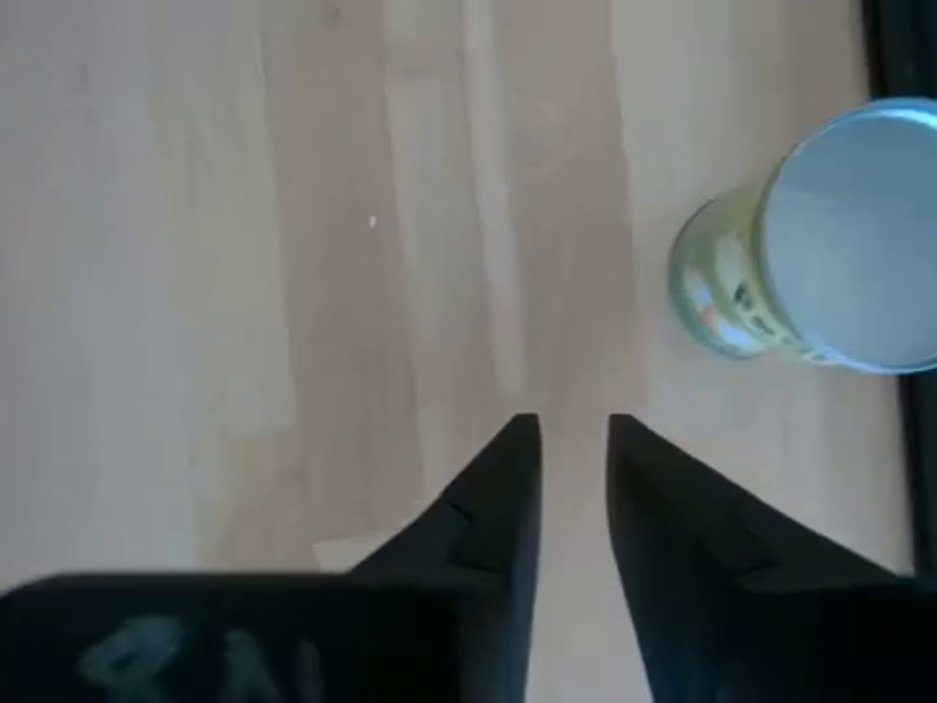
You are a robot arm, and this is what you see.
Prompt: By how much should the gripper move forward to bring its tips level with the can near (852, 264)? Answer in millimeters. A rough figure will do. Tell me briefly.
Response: 60 mm.

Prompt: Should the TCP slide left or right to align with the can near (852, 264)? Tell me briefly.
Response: Confirmed: right.

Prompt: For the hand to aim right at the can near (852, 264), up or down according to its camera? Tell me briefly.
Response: Direction: up.

